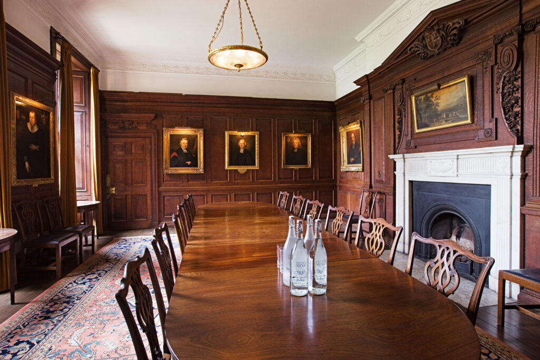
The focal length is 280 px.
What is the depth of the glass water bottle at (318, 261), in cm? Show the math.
Edge pixels: (317, 219), (317, 295)
Actual size: about 35.5 cm
Size in the image = 295 - 219 = 76 px
Depth = focal length * actual size / size in the image = 280 * 35.5 / 76 = 130.8 cm
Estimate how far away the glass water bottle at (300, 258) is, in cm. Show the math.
Edge pixels: (299, 219), (298, 296)
Actual size: about 35.5 cm
Size in the image = sqrt((299 - 298)^2 + (296 - 219)^2) = 77 px
Depth = focal length * actual size / size in the image = 280 * 35.5 / 77 = 129.1 cm
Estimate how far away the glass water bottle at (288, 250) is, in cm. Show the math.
Edge pixels: (293, 215), (283, 284)
Actual size: about 35.8 cm
Size in the image = sqrt((293 - 283)^2 + (284 - 215)^2) = 70 px
Depth = focal length * actual size / size in the image = 280 * 35.8 / 70 = 143.2 cm
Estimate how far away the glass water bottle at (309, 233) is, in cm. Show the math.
Edge pixels: (312, 215), (307, 250)
Actual size: about 19.9 cm
Size in the image = sqrt((312 - 307)^2 + (250 - 215)^2) = 35 px
Depth = focal length * actual size / size in the image = 280 * 19.9 / 35 = 159.2 cm
